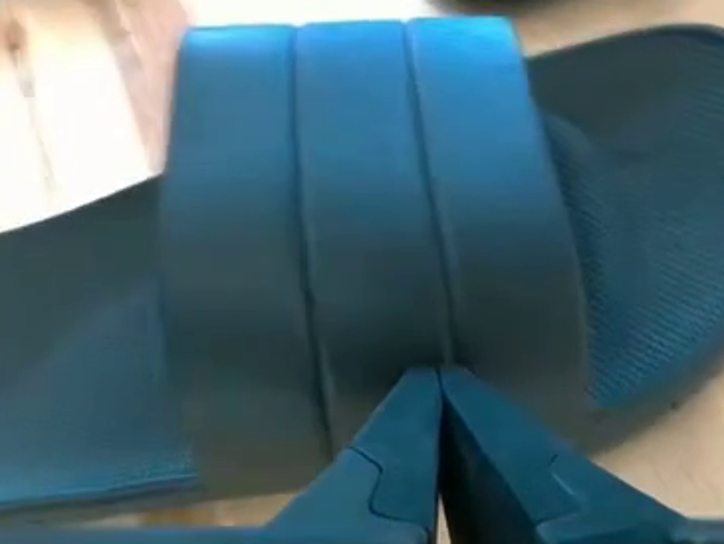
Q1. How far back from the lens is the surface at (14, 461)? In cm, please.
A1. Maybe 15.3 cm.

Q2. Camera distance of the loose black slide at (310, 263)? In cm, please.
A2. Looks like 11.4 cm.

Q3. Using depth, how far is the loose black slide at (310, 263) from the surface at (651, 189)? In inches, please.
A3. About 3.3 in.

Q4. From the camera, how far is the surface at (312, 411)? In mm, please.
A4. 119 mm, roughly.

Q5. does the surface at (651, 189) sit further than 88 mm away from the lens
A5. Yes

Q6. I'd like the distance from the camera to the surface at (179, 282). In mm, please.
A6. I'd say 117 mm.

